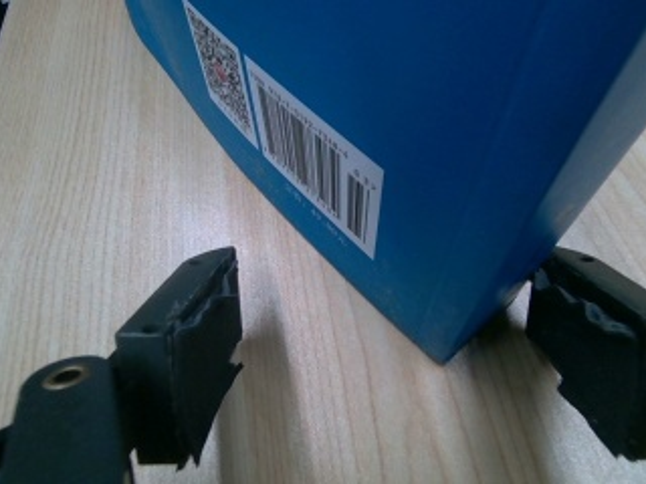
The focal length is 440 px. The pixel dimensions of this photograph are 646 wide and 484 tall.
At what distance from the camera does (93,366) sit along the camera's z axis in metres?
0.064

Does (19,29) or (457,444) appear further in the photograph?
(19,29)

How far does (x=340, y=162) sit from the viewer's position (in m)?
0.069

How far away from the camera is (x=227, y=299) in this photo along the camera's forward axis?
82 mm

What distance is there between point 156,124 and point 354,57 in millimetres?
112

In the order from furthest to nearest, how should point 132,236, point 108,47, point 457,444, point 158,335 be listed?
1. point 108,47
2. point 132,236
3. point 457,444
4. point 158,335

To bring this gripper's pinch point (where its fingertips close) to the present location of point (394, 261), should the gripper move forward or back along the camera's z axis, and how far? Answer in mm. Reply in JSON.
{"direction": "back", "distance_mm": 38}

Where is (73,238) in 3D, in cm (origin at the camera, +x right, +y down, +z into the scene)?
(-6.9, -0.1, 12.6)

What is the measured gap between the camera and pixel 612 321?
2.54 inches

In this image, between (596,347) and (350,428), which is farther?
(350,428)

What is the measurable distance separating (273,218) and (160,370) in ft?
0.216

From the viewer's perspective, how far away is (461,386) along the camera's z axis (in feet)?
0.318

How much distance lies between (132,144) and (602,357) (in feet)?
0.455

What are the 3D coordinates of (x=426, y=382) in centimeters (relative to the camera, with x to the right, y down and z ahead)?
(2.4, 3.2, 9.8)

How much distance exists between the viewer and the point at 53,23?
0.593ft

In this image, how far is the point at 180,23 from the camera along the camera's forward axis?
3.84 inches

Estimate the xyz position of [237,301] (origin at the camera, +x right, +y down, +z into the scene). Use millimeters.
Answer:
(-16, 12, 86)

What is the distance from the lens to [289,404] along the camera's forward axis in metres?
0.098

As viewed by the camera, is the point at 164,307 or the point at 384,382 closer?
the point at 164,307

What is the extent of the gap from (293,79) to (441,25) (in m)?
0.032

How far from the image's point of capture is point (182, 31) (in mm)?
100

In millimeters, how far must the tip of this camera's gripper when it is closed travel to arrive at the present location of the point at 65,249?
87

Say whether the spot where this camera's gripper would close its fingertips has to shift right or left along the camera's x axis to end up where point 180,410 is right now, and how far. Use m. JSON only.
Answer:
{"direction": "left", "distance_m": 0.036}

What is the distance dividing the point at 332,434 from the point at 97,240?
0.271ft

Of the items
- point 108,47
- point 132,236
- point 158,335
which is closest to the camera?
point 158,335

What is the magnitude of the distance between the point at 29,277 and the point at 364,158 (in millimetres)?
104

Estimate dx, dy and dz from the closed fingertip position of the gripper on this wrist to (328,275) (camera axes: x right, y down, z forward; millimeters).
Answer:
(-14, 2, 2)
